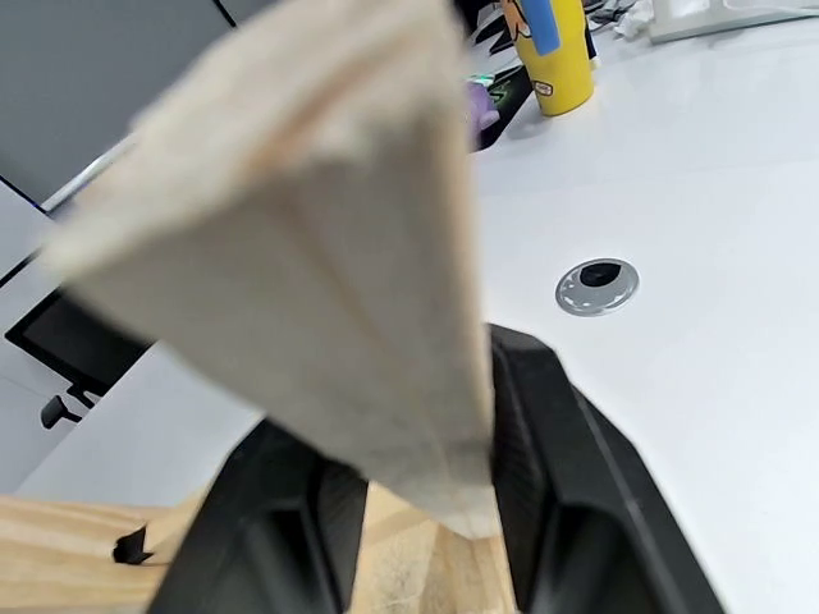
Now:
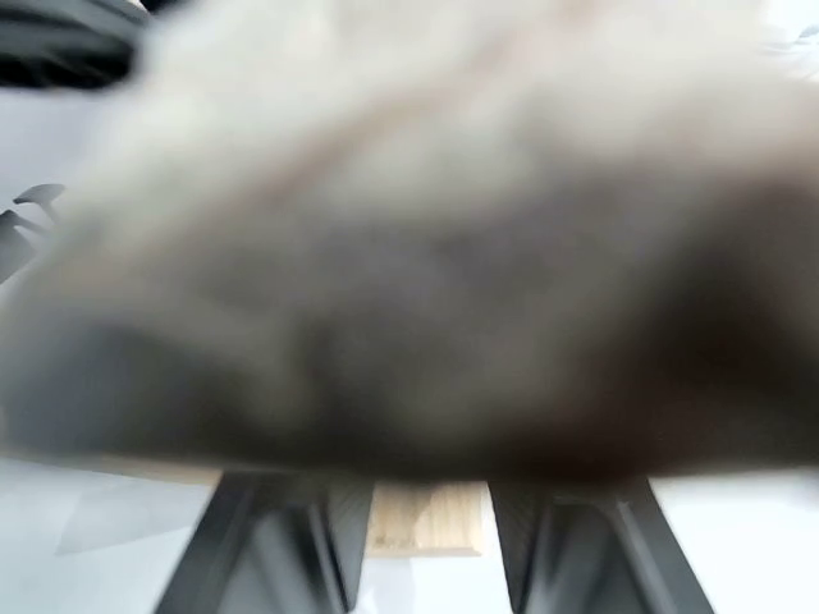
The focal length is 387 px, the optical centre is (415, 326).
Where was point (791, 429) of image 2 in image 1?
on the gripper
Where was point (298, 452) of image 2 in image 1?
on the gripper
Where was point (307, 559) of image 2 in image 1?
on the gripper
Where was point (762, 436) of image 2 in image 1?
on the gripper
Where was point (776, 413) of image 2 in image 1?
on the gripper
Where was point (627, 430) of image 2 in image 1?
on the gripper
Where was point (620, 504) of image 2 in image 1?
on the gripper
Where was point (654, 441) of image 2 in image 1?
on the gripper
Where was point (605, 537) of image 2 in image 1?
on the gripper
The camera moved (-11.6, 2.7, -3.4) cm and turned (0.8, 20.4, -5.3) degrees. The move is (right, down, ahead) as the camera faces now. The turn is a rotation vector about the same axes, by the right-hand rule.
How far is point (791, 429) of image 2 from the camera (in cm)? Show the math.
In image 1: it moves with the camera, so can't triangulate
Depth by eye: about 5.0 cm
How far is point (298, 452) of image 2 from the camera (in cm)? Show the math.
In image 1: it moves with the camera, so can't triangulate
Depth by eye: about 6.5 cm
